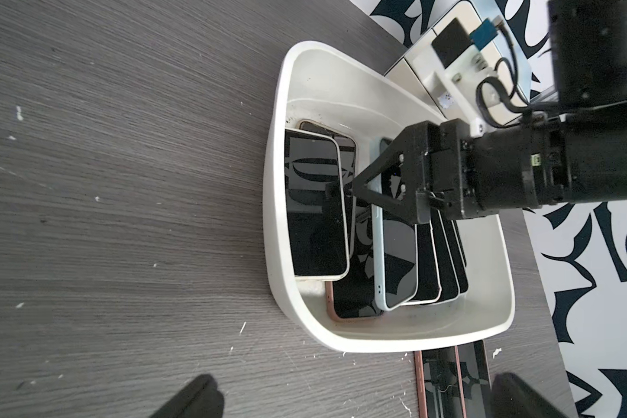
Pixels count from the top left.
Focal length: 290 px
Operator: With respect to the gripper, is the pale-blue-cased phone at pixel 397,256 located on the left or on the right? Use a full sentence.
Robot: To grasp the pale-blue-cased phone at pixel 397,256, the jaws have to slide right.
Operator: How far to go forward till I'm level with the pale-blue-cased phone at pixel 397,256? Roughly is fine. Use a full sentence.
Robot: To be level with the pale-blue-cased phone at pixel 397,256, the gripper must still advance 0.20m.
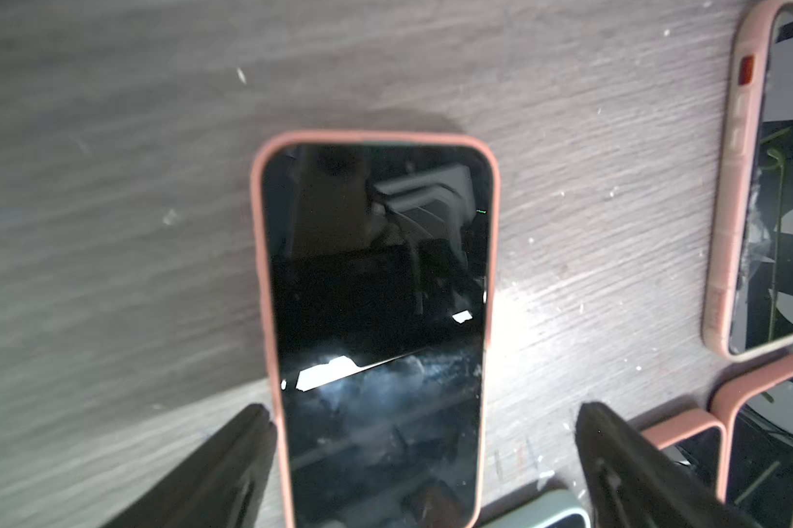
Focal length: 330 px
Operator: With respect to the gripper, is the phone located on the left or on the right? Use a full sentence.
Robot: To grasp the phone, the jaws have to slide left.
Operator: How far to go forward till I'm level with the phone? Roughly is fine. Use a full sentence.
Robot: To be level with the phone, the gripper must still advance 0.02m.
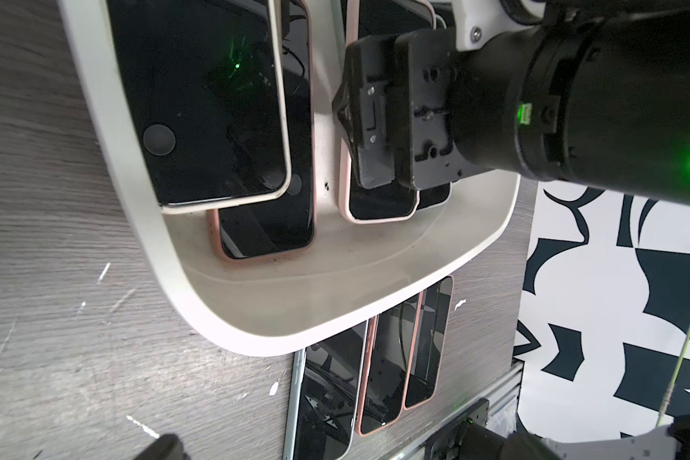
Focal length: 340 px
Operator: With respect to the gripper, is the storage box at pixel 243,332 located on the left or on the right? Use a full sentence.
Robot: To grasp the storage box at pixel 243,332, the jaws have to slide left.
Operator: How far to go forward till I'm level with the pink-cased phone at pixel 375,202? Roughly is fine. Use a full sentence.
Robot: To be level with the pink-cased phone at pixel 375,202, the gripper must still advance 0.20m.
